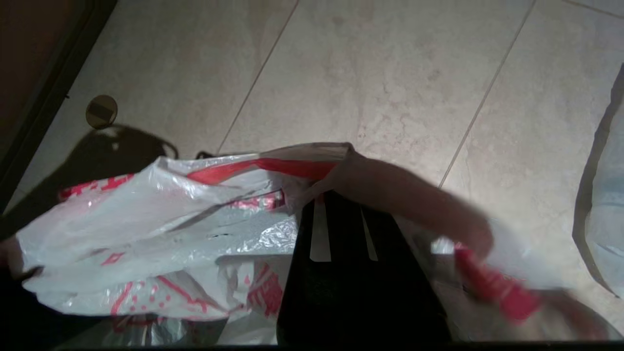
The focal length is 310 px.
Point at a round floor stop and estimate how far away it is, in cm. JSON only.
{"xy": [101, 110], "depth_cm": 51.5}
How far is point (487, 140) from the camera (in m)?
0.405
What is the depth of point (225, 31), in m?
0.489
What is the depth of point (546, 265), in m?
0.377
